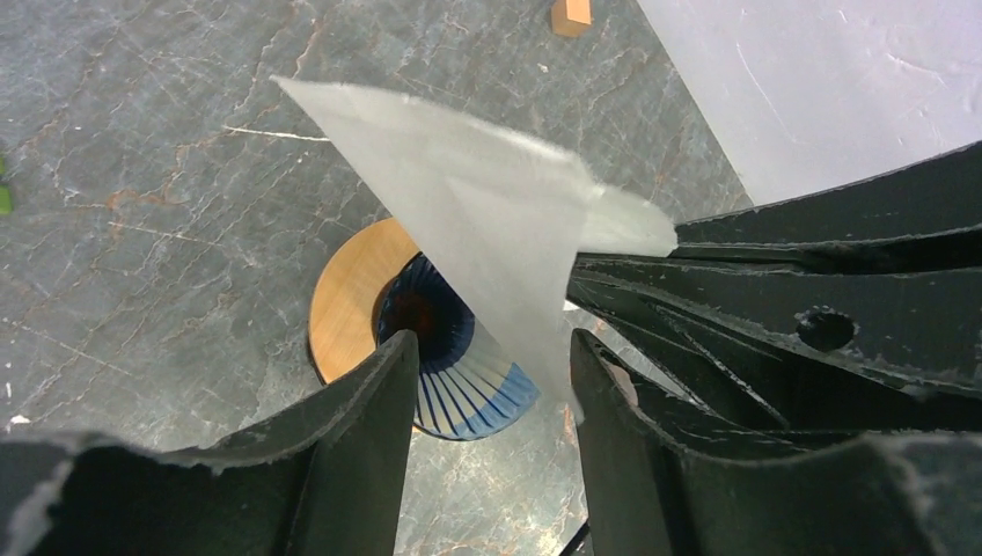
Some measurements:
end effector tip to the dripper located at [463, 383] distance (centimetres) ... 12.1
